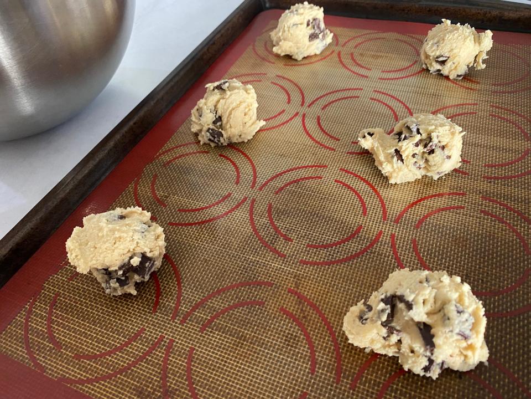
Width-wise, the cookie dough ball at (x=421, y=323) comes in at 54 mm.
